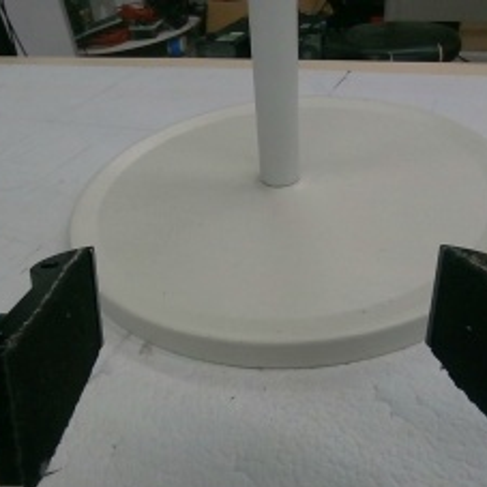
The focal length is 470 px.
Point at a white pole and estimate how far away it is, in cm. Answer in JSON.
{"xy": [271, 140], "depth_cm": 20.8}
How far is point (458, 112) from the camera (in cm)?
28.0
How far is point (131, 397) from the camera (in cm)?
15.1
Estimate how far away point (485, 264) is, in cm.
8.5
